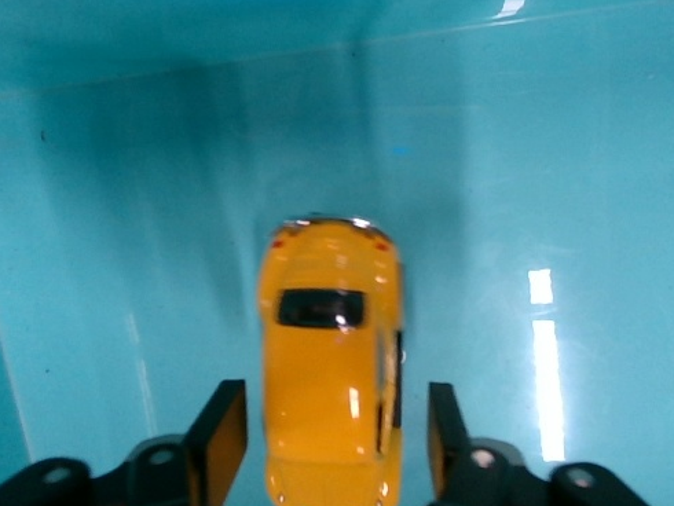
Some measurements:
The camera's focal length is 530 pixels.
Question: Camera distance of the yellow beetle car @ 330,283?
Answer: 5.4 inches

Question: what in-plane offset gets the end effector aligned with the yellow beetle car @ 330,283 in the wrist cam view
Answer: 0.0 inches to the left and 1.8 inches up

Question: What is the distance that the fingertips are from the turquoise bin @ 544,80?
Answer: 4.9 inches

